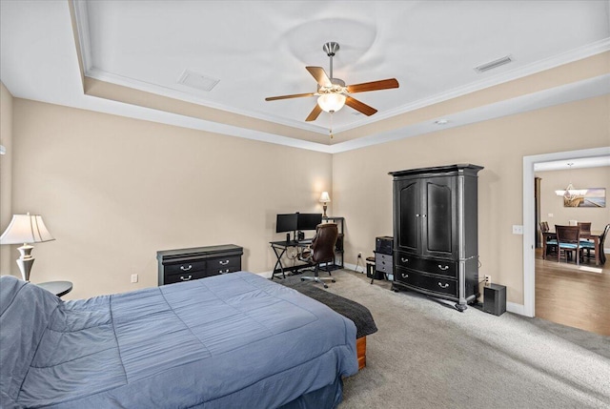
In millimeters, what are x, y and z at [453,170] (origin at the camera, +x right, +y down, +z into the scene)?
(2021, -468, 3873)

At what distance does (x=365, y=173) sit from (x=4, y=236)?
207 inches

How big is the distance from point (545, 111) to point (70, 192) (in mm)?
6060

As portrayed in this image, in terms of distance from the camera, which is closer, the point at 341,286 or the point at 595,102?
the point at 595,102

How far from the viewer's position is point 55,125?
348cm

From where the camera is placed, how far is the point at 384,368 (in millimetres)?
2494

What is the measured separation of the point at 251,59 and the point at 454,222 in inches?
129

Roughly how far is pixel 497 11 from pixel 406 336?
3138 millimetres

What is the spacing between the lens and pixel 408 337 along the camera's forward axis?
121 inches

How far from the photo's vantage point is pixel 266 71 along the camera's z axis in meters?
3.30

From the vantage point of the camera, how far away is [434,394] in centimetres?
217

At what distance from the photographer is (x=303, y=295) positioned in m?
2.55

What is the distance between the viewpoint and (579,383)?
2.29 m

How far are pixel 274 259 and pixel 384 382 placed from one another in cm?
349

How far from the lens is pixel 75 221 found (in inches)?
142

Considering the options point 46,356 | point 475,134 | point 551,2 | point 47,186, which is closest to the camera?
point 46,356

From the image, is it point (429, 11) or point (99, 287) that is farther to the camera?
point (99, 287)

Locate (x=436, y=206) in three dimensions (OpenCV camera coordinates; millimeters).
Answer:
(1874, 27, 4062)

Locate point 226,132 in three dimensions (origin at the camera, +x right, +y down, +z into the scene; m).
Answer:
(-1.34, -1.22, 4.84)

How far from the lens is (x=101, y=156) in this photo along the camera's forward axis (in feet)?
12.4

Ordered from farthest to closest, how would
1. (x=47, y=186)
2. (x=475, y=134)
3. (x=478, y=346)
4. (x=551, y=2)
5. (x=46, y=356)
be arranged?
(x=475, y=134) > (x=47, y=186) > (x=478, y=346) > (x=551, y=2) > (x=46, y=356)

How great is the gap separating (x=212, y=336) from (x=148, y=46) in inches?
109
